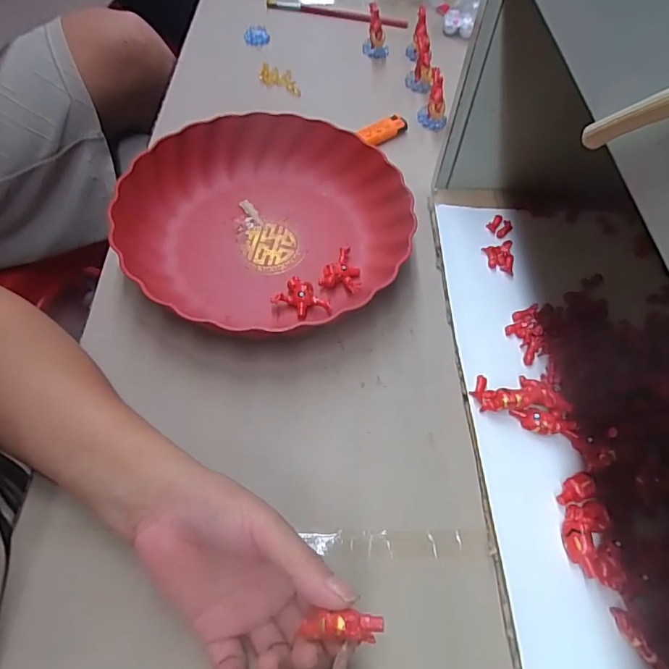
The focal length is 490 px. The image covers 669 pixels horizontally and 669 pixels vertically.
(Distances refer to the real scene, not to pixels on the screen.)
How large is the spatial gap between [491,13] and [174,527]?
390mm

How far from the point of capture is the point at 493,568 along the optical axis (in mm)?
304

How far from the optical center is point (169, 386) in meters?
0.38

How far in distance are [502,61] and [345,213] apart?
17.8 cm

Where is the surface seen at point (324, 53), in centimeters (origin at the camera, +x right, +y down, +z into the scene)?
(-1.4, -38.9, 67.4)

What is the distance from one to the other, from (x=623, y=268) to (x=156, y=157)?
1.409 ft

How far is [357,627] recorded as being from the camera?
0.752ft

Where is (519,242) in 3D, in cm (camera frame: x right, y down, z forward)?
(16.8, -8.4, 44.1)

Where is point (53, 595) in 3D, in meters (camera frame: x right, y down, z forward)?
(-0.172, 0.160, 0.298)

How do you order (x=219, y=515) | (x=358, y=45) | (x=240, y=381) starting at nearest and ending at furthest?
(x=219, y=515), (x=240, y=381), (x=358, y=45)

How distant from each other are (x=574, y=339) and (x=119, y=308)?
36.0 centimetres

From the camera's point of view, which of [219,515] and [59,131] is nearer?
[219,515]

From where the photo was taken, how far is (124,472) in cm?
28.8

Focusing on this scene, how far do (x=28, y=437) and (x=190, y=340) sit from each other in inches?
5.20

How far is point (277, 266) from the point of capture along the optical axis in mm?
437

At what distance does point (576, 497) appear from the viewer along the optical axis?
1.026 feet

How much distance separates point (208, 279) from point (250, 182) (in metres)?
0.13

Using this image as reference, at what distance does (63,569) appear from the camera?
0.30m

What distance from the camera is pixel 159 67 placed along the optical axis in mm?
593

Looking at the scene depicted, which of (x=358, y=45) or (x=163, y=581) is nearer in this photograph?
(x=163, y=581)

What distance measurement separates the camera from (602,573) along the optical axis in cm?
28.9

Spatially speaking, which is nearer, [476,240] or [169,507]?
[169,507]

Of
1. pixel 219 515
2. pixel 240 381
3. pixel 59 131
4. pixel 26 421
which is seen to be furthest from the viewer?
pixel 59 131
